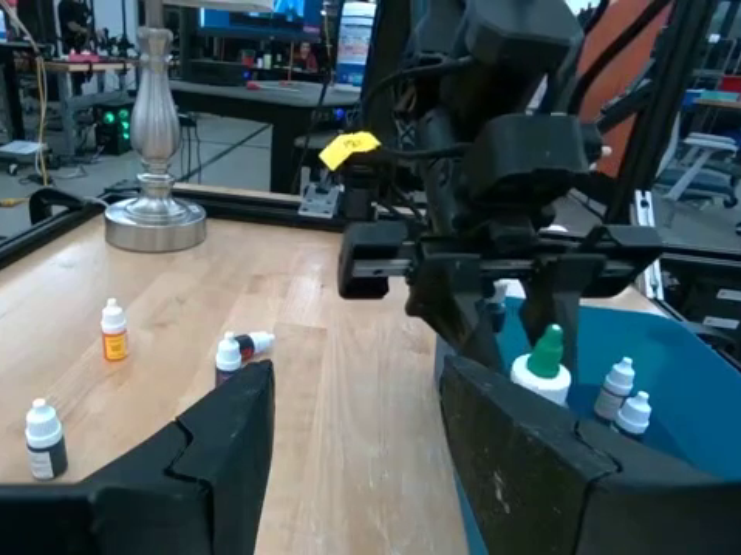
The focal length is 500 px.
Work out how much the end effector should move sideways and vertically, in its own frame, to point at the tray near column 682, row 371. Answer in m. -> Right 0.264 meters / down 0.129 meters
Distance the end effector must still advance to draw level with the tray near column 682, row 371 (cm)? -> About 22.3 centimeters
